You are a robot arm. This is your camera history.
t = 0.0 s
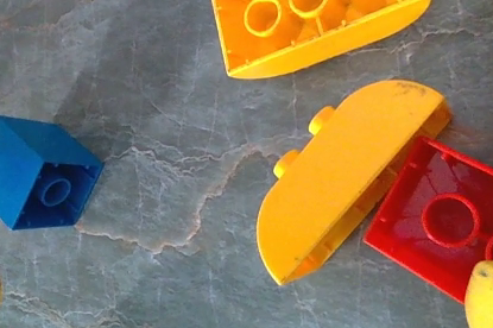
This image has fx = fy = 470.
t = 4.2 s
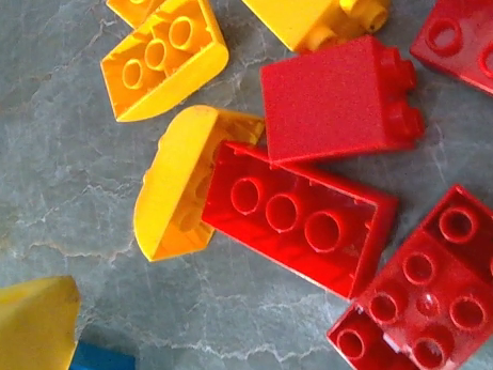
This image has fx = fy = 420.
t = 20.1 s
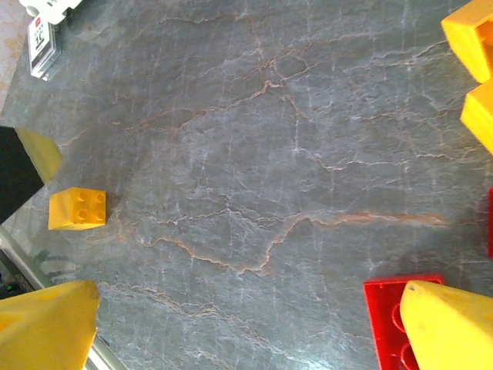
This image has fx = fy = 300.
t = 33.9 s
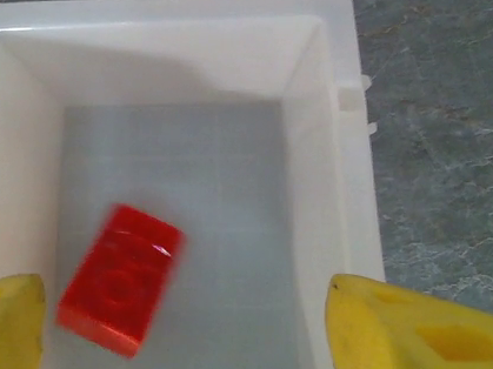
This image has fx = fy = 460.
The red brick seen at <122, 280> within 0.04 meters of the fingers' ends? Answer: No.
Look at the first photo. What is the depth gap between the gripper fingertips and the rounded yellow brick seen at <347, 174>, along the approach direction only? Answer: 0.030 meters.
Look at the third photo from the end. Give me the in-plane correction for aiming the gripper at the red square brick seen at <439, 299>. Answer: 0.041 meters to the right; 0.016 meters down.
